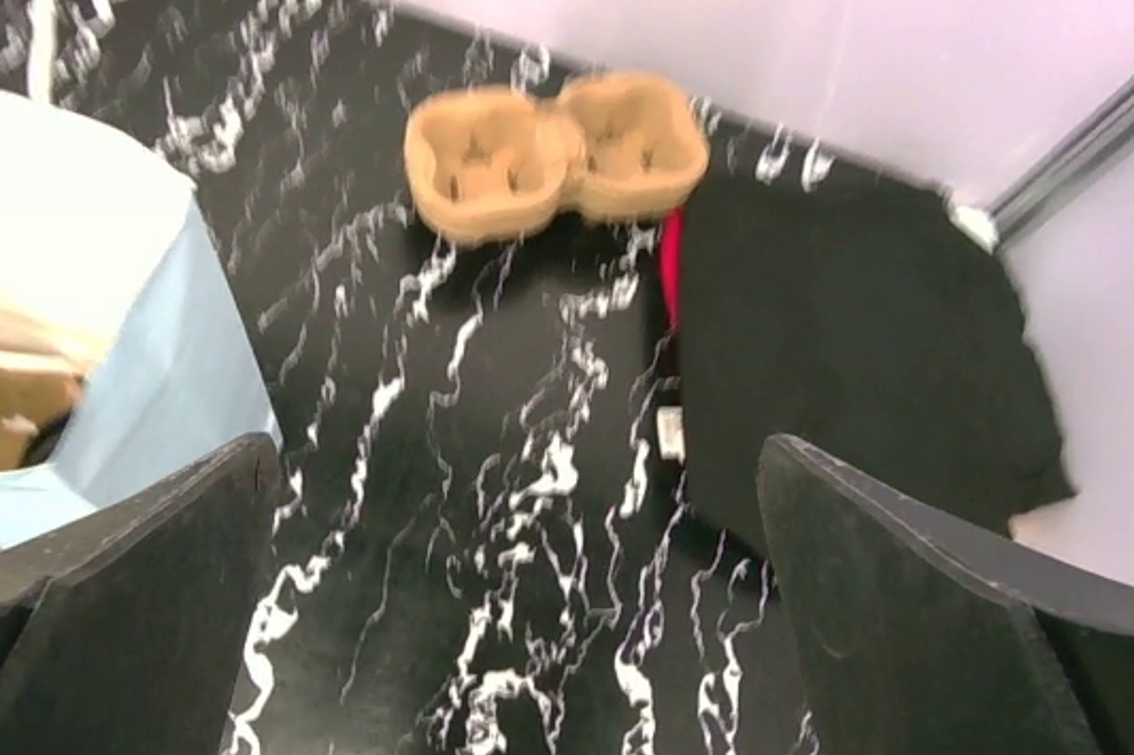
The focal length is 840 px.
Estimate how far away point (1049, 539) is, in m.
0.553
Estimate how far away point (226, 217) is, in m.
0.604
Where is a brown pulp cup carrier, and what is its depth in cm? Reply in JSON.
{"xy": [501, 158], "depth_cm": 62.2}
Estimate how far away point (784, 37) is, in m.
0.638
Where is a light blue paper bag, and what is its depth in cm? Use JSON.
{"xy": [173, 388], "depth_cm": 32.3}
